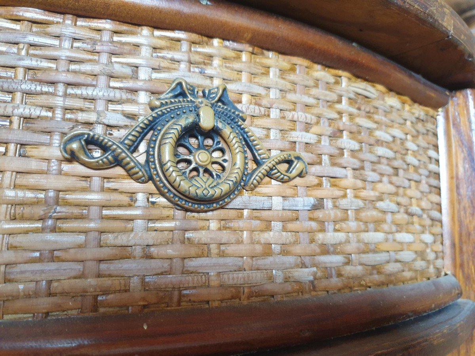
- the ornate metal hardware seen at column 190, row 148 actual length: 10.0 centimetres
